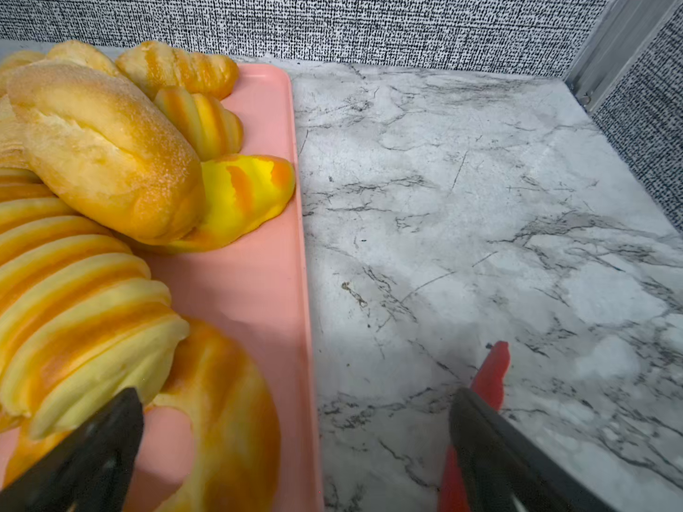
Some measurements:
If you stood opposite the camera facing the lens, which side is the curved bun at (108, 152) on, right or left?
right
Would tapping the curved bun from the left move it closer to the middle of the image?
yes
